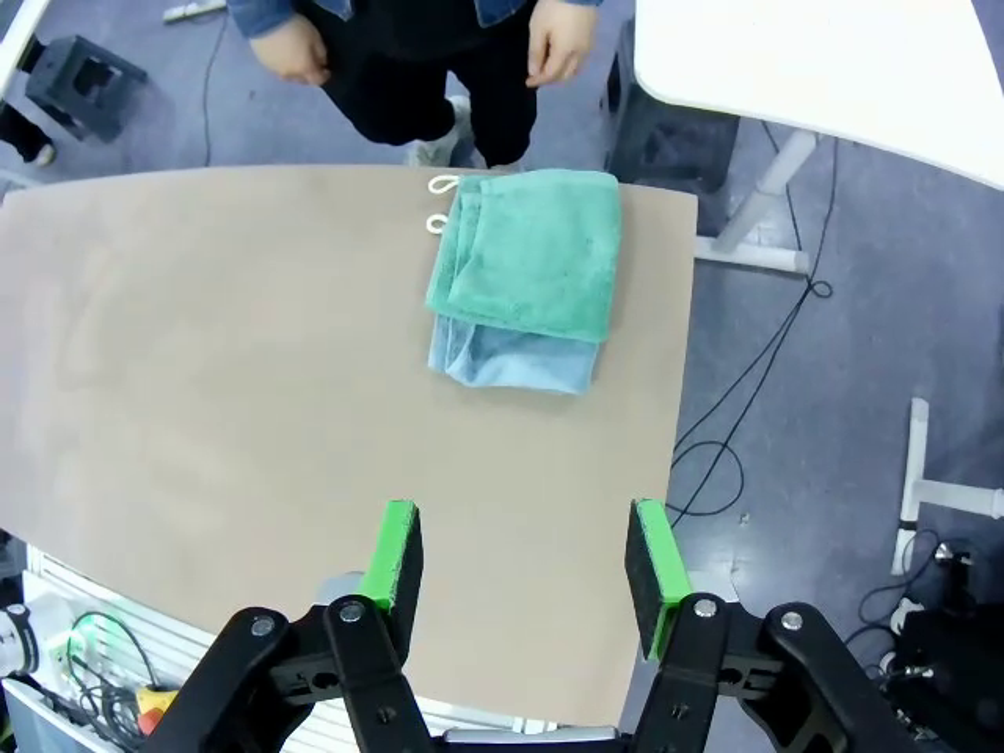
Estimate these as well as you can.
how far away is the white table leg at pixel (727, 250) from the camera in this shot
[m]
From the lens, the white table leg at pixel (727, 250) is about 1.375 meters away.
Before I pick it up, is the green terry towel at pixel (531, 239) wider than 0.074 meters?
yes
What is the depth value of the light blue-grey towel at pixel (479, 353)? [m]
Seen from the camera, the light blue-grey towel at pixel (479, 353) lies at a depth of 0.575 meters.
